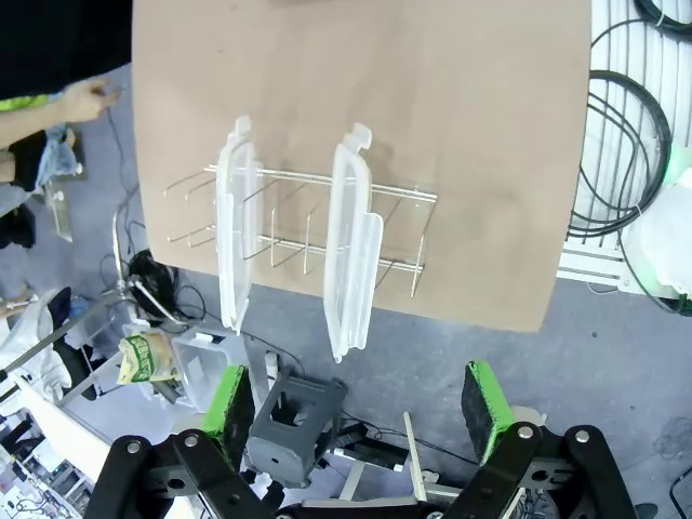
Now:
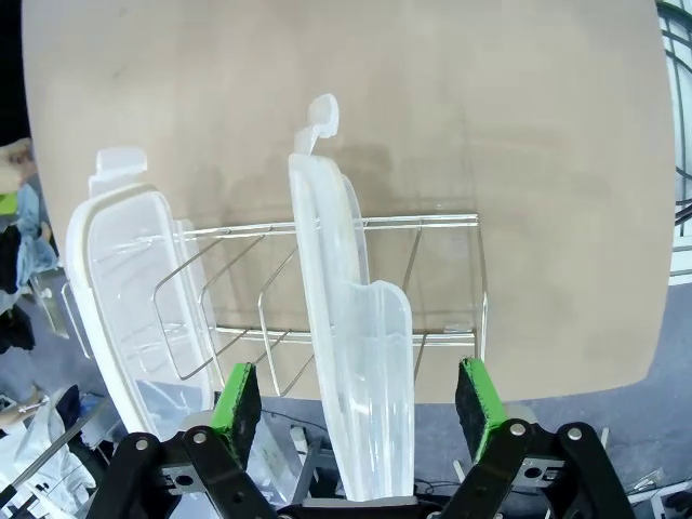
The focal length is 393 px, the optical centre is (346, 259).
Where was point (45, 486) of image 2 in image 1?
[29, 377]
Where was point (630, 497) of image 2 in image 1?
hidden
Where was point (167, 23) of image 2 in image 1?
[268, 30]
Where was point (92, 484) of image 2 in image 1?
[68, 384]
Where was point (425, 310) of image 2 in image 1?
[395, 247]
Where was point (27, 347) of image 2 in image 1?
[27, 245]
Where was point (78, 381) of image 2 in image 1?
[72, 283]
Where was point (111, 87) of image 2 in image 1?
[216, 60]
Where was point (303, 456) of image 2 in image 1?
[272, 381]
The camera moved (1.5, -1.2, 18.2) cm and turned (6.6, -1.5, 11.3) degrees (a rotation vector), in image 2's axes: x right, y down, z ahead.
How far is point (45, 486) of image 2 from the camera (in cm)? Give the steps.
In image 1: (29, 377)
Lens distortion: too large to triangulate
Estimated depth ≈ 122.3 cm
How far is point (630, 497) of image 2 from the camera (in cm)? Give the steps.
In image 1: hidden, so can't triangulate
Estimated depth ≈ 126.9 cm
